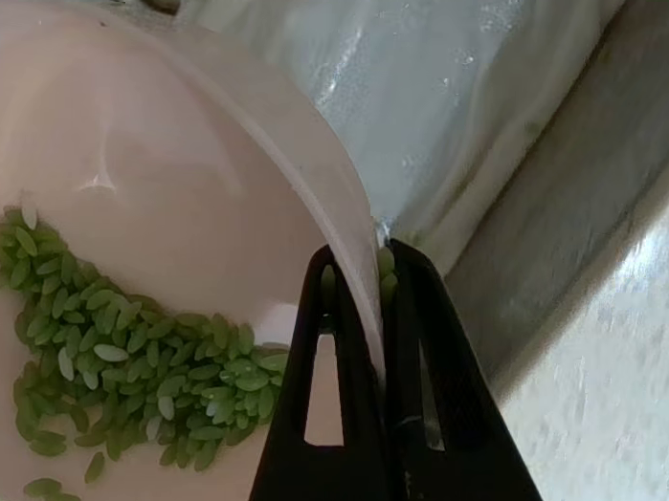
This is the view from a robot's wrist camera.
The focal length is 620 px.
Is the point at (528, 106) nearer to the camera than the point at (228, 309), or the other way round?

point at (228, 309)

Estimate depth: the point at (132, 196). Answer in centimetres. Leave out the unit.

18.2

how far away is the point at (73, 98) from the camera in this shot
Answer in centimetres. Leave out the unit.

16.5

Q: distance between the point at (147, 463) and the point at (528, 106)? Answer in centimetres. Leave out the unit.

29.4

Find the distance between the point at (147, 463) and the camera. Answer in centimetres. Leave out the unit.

18.6

